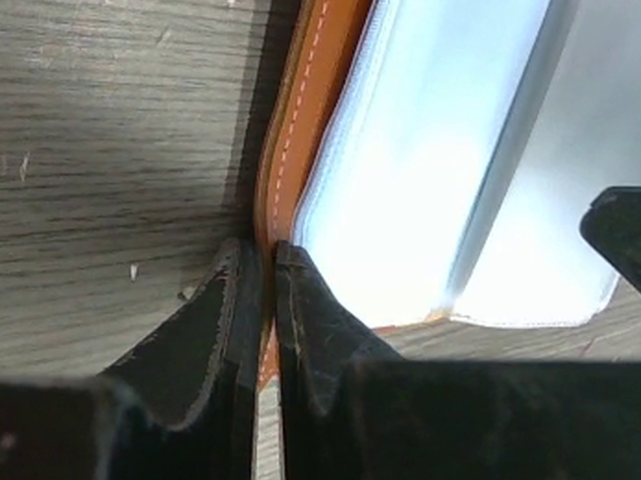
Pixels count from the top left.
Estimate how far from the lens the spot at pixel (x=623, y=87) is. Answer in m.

0.177 m

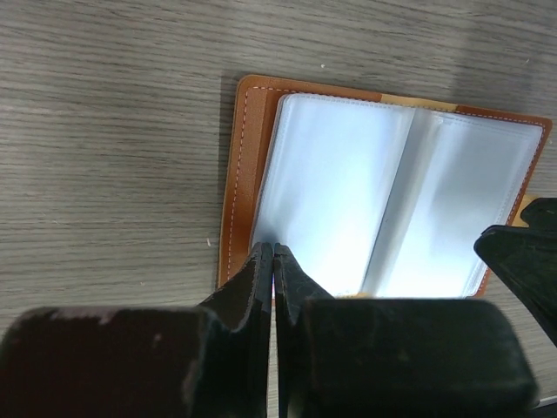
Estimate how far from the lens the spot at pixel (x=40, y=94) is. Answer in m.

0.108 m

